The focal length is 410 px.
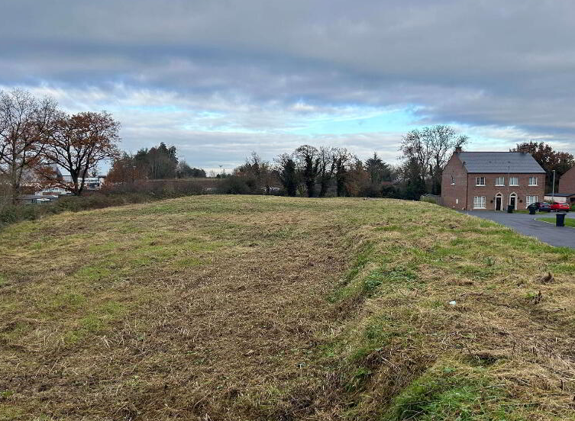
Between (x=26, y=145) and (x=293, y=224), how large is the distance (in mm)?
31040

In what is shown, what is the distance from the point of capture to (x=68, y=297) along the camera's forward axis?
8.05 m

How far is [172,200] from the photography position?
35182 mm

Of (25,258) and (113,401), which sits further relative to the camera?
(25,258)

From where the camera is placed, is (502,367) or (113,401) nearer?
(502,367)

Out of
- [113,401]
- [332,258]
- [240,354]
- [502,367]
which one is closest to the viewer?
[502,367]

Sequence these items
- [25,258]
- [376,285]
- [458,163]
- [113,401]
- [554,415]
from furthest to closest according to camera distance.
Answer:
1. [458,163]
2. [25,258]
3. [376,285]
4. [113,401]
5. [554,415]

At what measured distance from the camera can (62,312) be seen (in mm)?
7257

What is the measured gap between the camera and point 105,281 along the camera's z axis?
947 centimetres

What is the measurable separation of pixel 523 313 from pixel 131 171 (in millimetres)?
56191

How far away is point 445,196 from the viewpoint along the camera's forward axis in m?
58.7

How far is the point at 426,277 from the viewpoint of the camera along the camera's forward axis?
678 cm

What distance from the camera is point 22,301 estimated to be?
7.99 m

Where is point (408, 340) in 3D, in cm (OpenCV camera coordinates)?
(125, 135, 428)

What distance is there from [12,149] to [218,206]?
21.3 meters

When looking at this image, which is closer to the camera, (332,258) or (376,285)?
(376,285)

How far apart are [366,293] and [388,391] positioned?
2.94 metres

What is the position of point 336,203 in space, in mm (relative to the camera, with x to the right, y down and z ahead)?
(3846, -552, 32654)

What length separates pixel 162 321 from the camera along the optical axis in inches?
261

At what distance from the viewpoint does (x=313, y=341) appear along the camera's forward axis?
5496 millimetres

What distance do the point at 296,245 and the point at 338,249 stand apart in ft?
5.68

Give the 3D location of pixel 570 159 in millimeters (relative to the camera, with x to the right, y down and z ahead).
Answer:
(51618, -9333, 76698)

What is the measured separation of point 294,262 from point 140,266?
4.07 m
